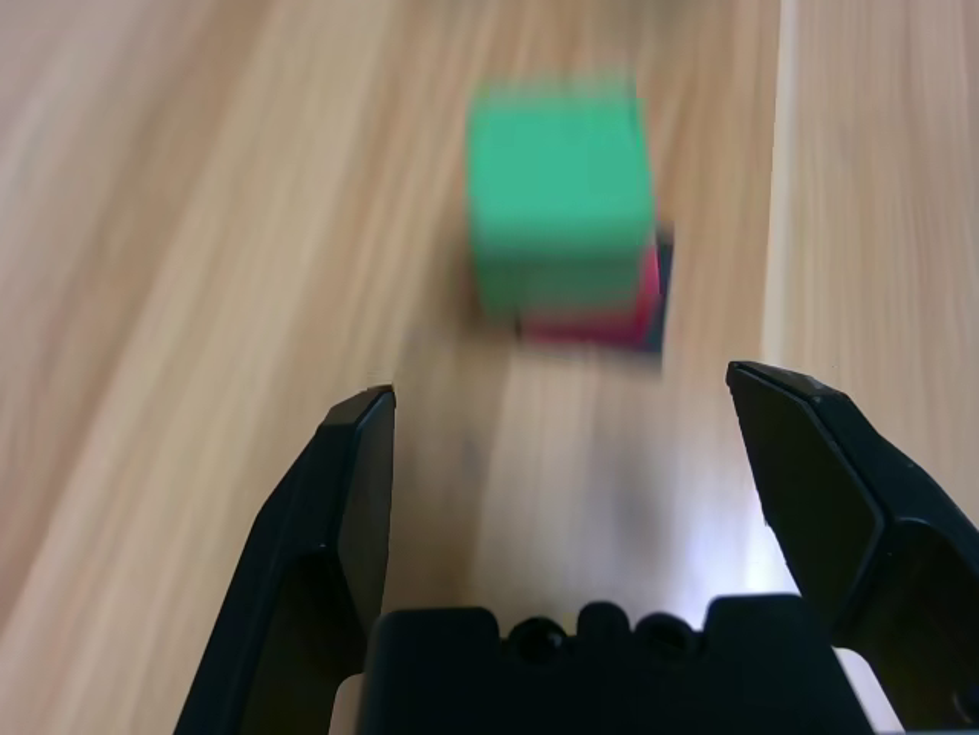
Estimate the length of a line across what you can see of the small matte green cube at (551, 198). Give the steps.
True span ≈ 4.3 cm
Opposite edges: (470, 205), (652, 191)
Span in the image = √((652 - 470)² + (205 - 191)²) = 183 px
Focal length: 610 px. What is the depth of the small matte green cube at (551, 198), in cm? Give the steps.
Depth = focal length · true span / span in the image = 610 · 4.3 / 183 = 14.3 cm
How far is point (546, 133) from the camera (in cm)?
14.9
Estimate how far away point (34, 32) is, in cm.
27.4
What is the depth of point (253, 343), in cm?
21.5
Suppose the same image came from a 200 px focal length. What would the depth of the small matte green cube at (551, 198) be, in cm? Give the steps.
Depth = focal length · true span / span in the image = 200 · 4.3 / 183 = 4.7 cm
